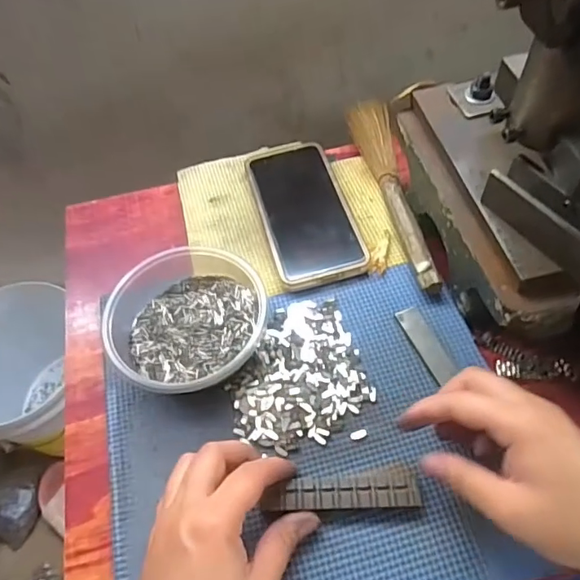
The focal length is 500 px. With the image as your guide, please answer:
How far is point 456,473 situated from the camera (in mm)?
281

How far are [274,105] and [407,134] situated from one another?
276 mm

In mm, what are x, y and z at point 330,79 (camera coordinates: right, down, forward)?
(48, -252, 601)

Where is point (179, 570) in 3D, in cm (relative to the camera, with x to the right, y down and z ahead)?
(-5.5, 14.0, 25.0)

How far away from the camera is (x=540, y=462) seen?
0.822 ft

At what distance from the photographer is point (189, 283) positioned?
1.304ft

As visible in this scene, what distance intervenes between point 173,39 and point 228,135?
0.461ft

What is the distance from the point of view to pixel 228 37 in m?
0.567

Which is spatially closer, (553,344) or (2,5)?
(553,344)

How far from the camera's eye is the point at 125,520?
1.068 ft

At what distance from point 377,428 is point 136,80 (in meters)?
0.494

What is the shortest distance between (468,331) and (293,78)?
388mm

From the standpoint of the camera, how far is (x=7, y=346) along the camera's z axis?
0.927 m

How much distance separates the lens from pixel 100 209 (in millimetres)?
491

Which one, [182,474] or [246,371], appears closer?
[182,474]

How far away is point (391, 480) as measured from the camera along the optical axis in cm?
31.4

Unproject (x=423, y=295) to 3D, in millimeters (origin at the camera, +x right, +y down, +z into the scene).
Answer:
(105, 4, 396)

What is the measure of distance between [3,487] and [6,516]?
0.079 metres

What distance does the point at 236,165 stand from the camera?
496mm

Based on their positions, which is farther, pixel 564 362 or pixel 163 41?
pixel 163 41

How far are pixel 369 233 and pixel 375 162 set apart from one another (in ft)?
0.270

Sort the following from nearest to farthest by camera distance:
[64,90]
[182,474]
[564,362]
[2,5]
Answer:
1. [182,474]
2. [564,362]
3. [2,5]
4. [64,90]

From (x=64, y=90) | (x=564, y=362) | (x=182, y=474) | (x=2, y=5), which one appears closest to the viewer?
(x=182, y=474)
